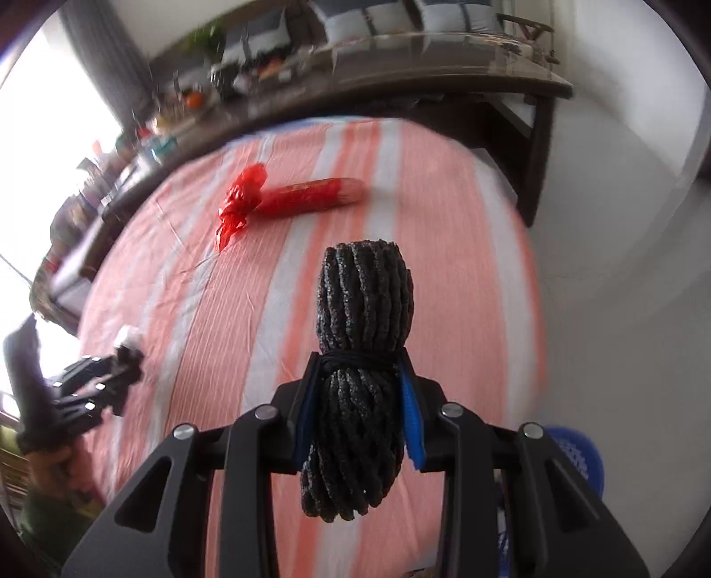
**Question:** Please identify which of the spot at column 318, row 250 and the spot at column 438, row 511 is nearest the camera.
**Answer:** The spot at column 438, row 511.

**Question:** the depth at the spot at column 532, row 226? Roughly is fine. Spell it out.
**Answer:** Seven hundred forty-four millimetres.

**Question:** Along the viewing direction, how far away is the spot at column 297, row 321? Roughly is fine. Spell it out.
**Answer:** Two hundred twenty millimetres.

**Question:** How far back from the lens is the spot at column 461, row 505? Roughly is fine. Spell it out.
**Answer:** Forty-three millimetres.

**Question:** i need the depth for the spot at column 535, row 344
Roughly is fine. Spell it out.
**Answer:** One hundred sixty-nine millimetres.

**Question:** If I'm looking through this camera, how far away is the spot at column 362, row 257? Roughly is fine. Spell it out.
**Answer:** One hundred twelve millimetres.

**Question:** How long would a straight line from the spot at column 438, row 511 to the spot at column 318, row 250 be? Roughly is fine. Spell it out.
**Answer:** Two hundred thirty-four millimetres.

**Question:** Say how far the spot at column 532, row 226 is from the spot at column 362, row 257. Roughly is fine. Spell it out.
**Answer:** Eight hundred eighty-two millimetres.

